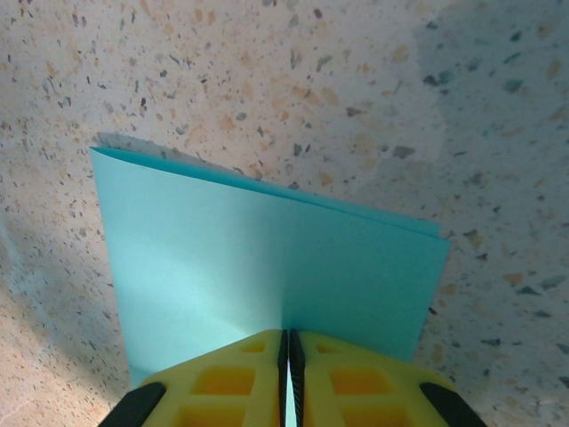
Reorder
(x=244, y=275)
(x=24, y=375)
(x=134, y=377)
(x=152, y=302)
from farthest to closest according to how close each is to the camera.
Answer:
1. (x=24, y=375)
2. (x=134, y=377)
3. (x=152, y=302)
4. (x=244, y=275)

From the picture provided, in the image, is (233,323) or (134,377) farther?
(134,377)

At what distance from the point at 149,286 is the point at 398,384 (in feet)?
0.273

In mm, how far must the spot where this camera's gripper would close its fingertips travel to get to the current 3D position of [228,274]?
25

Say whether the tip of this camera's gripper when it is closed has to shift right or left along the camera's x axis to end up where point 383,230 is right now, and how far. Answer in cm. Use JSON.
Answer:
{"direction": "right", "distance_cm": 1.8}

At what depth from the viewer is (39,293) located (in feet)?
0.513

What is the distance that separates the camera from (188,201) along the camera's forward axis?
91 mm

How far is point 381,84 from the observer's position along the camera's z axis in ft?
0.200

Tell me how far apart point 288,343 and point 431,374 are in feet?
0.123

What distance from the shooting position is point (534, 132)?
0.175 feet

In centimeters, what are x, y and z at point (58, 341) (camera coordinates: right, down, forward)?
(-10.9, 6.0, 16.6)

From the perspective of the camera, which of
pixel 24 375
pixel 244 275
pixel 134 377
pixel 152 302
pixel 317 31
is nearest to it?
pixel 317 31

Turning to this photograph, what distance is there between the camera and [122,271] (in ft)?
0.388

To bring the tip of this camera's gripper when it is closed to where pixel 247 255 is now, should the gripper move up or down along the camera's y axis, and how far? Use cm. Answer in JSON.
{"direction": "up", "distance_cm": 2.5}

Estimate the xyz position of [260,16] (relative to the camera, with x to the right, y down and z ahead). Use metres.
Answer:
(-0.005, -0.039, 0.067)

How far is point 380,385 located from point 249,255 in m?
0.042

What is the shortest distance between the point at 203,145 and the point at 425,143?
0.050m

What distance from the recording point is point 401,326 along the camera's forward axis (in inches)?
2.97

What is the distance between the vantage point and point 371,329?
7.9 cm

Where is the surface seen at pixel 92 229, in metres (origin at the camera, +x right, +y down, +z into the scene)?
(-0.066, 0.004, 0.118)

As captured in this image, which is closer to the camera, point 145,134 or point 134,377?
point 145,134

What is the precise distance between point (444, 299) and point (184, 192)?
66mm

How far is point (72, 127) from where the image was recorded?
0.104 meters

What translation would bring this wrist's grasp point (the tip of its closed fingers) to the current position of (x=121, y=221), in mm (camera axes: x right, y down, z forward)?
(-53, -33, 15)

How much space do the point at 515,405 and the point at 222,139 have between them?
0.276 feet

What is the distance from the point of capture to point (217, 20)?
0.232 ft

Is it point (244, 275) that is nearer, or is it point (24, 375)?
point (244, 275)
